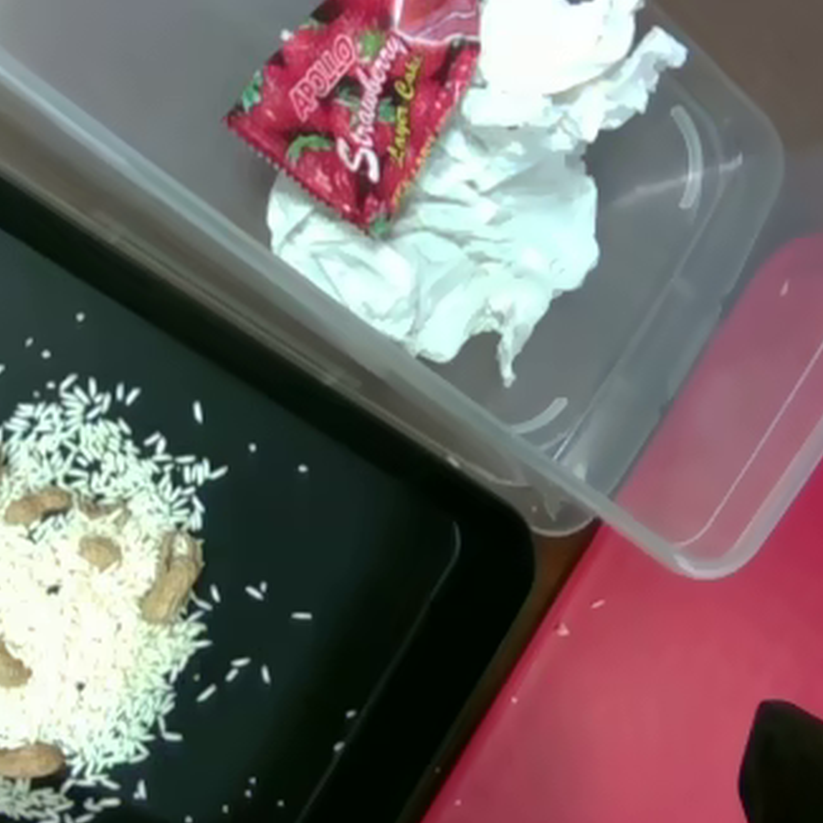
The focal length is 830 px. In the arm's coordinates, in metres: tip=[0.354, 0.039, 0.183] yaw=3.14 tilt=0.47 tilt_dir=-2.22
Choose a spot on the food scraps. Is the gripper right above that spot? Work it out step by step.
Food scraps: pixel (34, 639)
Where the gripper would land: (181, 504)
Error right in the picture ≈ -0.048 m
Error up in the picture ≈ -0.041 m
Picture right, in the arm's axes = (cos(yaw), sin(yaw)) = (cos(3.14), sin(3.14)) = (-1.000, 0.002)
Picture up, in the arm's axes = (-sin(yaw), cos(yaw)) = (-0.002, -1.000)
Move = error right · picture right + error up · picture up = -0.048 · (-1.000, 0.002) + (-0.041) · (-0.002, -1.000) = (0.048, 0.041) m
Goal = tip + move = (0.354, 0.039) + (0.048, 0.041) = (0.402, 0.080) m
Length of the move = √(0.048² + 0.041²) = 0.063 m
Lined up (within 0.02 m)? 0.063 ≥ 0.02, so no
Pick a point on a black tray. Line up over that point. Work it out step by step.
Black tray: pixel (350, 543)
Where the gripper would land: (181, 504)
Error right in the picture ≈ 0.060 m
Error up in the picture ≈ -0.016 m
Picture right, in the arm's axes = (cos(yaw), sin(yaw)) = (cos(3.14), sin(3.14)) = (-1.000, 0.002)
Picture up, in the arm's axes = (-sin(yaw), cos(yaw)) = (-0.002, -1.000)
Move = error right · picture right + error up · picture up = 0.060 · (-1.000, 0.002) + (-0.016) · (-0.002, -1.000) = (-0.060, 0.016) m
Goal = tip + move = (0.354, 0.039) + (-0.060, 0.016) = (0.294, 0.055) m
Length of the move = √((-0.060)² + 0.016²) = 0.062 m
Lined up before the move (within 0.02 m)? 0.062 ≥ 0.02, so no
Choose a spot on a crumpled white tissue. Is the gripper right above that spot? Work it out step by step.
Crumpled white tissue: pixel (464, 211)
Where the gripper would land: (181, 504)
Error right in the picture ≈ 0.093 m
Error up in the picture ≈ 0.100 m
Picture right, in the arm's axes = (cos(yaw), sin(yaw)) = (cos(3.14), sin(3.14)) = (-1.000, 0.002)
Picture up, in the arm's axes = (-sin(yaw), cos(yaw)) = (-0.002, -1.000)
Move = error right · picture right + error up · picture up = 0.093 · (-1.000, 0.002) + 0.100 · (-0.002, -1.000) = (-0.093, -0.100) m
Goal = tip + move = (0.354, 0.039) + (-0.093, -0.100) = (0.261, -0.061) m
Length of the move = √((-0.093)² + (-0.100)²) = 0.137 m
Lined up (within 0.02 m)? 0.137 ≥ 0.02, so no
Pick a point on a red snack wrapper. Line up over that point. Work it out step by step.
Red snack wrapper: pixel (355, 97)
Where the gripper would land: (181, 504)
Error right in the picture ≈ 0.050 m
Error up in the picture ≈ 0.129 m
Picture right, in the arm's axes = (cos(yaw), sin(yaw)) = (cos(3.14), sin(3.14)) = (-1.000, 0.002)
Picture up, in the arm's axes = (-sin(yaw), cos(yaw)) = (-0.002, -1.000)
Move = error right · picture right + error up · picture up = 0.050 · (-1.000, 0.002) + 0.129 · (-0.002, -1.000) = (-0.050, -0.129) m
Goal = tip + move = (0.354, 0.039) + (-0.050, -0.129) = (0.304, -0.090) m
Length of the move = √((-0.050)² + (-0.129)²) = 0.138 m
Lined up before the move (within 0.02 m)? 0.138 ≥ 0.02, so no
